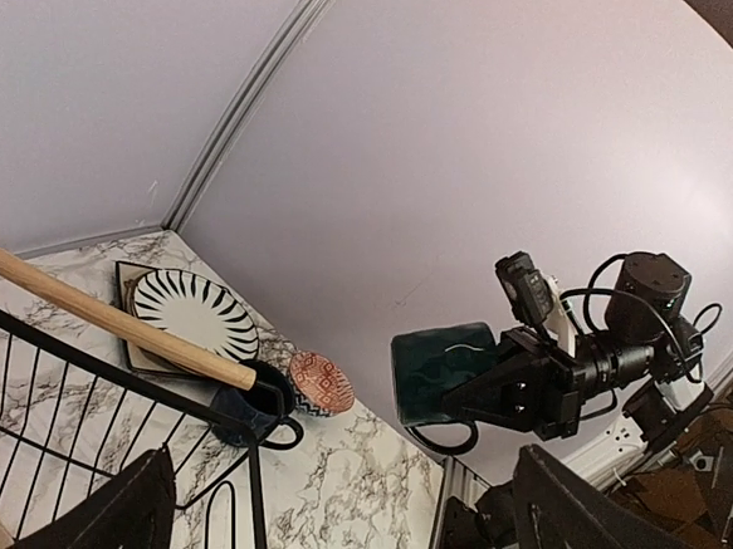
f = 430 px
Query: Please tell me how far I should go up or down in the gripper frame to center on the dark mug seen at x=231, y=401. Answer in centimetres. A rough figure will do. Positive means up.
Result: -26
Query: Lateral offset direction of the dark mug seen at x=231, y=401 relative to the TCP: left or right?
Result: left
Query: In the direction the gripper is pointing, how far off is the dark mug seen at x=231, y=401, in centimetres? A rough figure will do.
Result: 28
